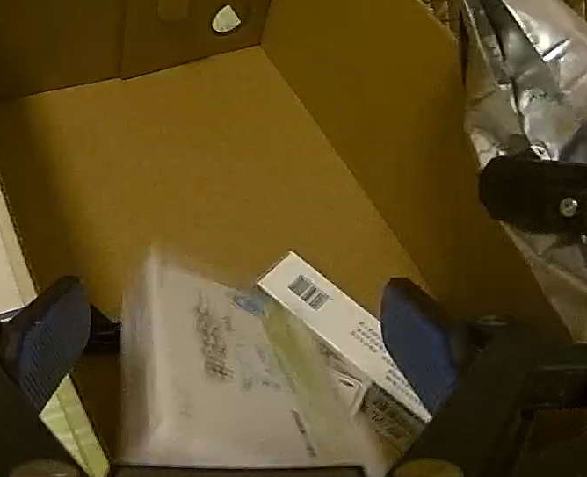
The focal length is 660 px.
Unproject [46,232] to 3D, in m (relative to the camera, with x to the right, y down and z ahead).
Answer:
(-0.131, -0.001, 0.332)

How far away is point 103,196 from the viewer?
355 mm

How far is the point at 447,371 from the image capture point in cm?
11.2

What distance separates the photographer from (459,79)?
0.987 feet

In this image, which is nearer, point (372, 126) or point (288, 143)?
point (372, 126)

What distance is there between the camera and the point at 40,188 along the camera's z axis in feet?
1.13

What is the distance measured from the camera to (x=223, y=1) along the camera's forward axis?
393 mm

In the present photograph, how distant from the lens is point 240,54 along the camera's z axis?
1.447 ft

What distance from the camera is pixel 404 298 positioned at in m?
0.14

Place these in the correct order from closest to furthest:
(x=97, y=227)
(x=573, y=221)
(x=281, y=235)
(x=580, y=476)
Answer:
1. (x=580, y=476)
2. (x=573, y=221)
3. (x=97, y=227)
4. (x=281, y=235)

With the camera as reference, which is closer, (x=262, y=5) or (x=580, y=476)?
(x=580, y=476)

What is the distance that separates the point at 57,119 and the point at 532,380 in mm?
346

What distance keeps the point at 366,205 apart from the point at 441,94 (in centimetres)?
10.1

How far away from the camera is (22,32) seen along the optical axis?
332 millimetres

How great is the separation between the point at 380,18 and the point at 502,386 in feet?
0.94

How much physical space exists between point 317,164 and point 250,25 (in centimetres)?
10.9

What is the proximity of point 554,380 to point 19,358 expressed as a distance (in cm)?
8.5

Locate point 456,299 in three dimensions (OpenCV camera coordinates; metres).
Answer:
(0.091, 0.036, 0.360)

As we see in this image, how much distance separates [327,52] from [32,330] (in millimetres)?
314

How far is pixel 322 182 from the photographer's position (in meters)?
0.40

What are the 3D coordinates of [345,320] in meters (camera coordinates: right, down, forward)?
(0.024, 0.038, 0.305)

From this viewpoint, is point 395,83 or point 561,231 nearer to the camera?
point 561,231

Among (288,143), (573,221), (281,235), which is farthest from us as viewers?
(288,143)
